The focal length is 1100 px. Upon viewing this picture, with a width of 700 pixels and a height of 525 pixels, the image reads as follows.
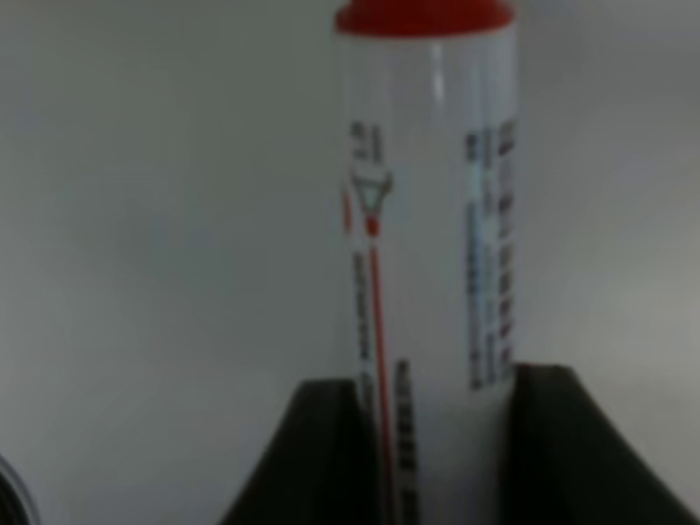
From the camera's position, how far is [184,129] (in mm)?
150

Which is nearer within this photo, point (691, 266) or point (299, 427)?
point (299, 427)

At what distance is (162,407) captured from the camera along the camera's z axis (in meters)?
0.160

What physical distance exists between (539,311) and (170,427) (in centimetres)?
5.5

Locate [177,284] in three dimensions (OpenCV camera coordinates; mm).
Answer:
(-24, 3, 155)

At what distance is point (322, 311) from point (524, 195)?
32mm

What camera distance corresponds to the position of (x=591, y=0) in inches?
5.37

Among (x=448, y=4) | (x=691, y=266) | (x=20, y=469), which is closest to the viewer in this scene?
(x=448, y=4)

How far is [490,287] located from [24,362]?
0.288 feet

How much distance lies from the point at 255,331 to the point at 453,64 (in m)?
0.073

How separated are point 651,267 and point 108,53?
0.254ft

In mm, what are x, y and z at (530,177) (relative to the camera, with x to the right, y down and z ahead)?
(23, -11, 143)

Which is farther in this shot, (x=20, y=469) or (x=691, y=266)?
(x=20, y=469)

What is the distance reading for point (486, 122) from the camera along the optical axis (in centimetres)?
9.2

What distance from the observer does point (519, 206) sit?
144 millimetres

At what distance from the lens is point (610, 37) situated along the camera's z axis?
0.449ft

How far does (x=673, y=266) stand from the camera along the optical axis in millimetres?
141

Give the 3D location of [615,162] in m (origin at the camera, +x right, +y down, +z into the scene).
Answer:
(0.034, -0.013, 0.140)

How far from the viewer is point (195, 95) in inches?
5.85

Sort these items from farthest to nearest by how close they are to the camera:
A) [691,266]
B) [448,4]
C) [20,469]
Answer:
[20,469] → [691,266] → [448,4]

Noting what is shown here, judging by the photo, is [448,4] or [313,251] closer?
[448,4]

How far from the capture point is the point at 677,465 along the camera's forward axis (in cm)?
14.7
